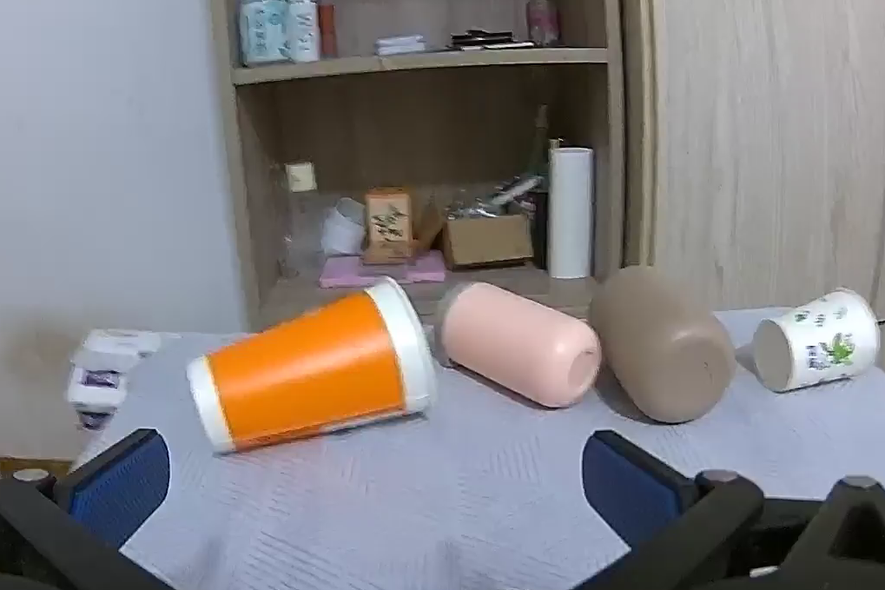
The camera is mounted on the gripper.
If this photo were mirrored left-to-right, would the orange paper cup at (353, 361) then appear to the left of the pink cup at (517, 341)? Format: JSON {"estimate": "no"}
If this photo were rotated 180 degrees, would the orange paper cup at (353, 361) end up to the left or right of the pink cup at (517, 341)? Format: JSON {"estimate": "right"}
